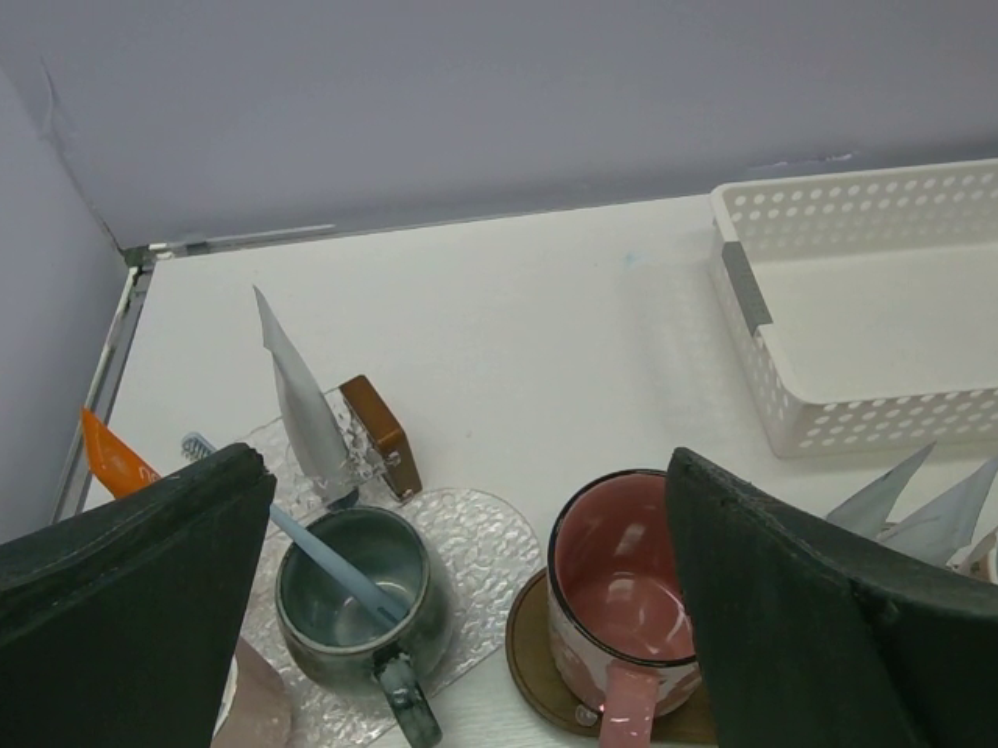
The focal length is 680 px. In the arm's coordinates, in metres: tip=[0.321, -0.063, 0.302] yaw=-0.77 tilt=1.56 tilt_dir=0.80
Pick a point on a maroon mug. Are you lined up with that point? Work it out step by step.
Maroon mug: pixel (619, 622)
Where the gripper would land if it went straight down: (520, 734)
Offset right in the picture ~ 0.057 m
Offset up in the picture ~ 0.045 m
Picture right, in the arm's axes = (cos(yaw), sin(yaw)) = (cos(-0.77), sin(-0.77)) = (0.718, -0.696)
Picture up, in the arm's axes = (-sin(yaw), cos(yaw)) = (0.696, 0.718)
Move = offset right * picture right + offset up * picture up = 0.057 * (0.718, -0.696) + 0.045 * (0.696, 0.718) = (0.072, -0.007) m
New position = tip + move = (0.321, -0.063) + (0.072, -0.007) = (0.393, -0.070) m
Length of the move = sqrt(0.072**2 + (-0.007)**2) = 0.072 m
Lined up (within 0.02 m)? 0.072 >= 0.02, so no
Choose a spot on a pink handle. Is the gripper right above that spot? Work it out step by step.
Pink handle: pixel (633, 686)
Where the gripper would land if it went straight down: (520, 734)
Offset right in the picture ~ 0.050 m
Offset up in the picture ~ -0.009 m (measured in the arm's xy plane; from this camera angle, the point appears above the landing spot)
Picture right, in the arm's axes = (cos(yaw), sin(yaw)) = (cos(-0.77), sin(-0.77)) = (0.718, -0.696)
Picture up, in the arm's axes = (-sin(yaw), cos(yaw)) = (0.696, 0.718)
Move = offset right * picture right + offset up * picture up = 0.050 * (0.718, -0.696) + (-0.009) * (0.696, 0.718) = (0.030, -0.041) m
New position = tip + move = (0.321, -0.063) + (0.030, -0.041) = (0.351, -0.104) m
Length of the move = sqrt(0.030**2 + (-0.041)**2) = 0.051 m
Lined up (within 0.02 m)? 0.051 >= 0.02, so no
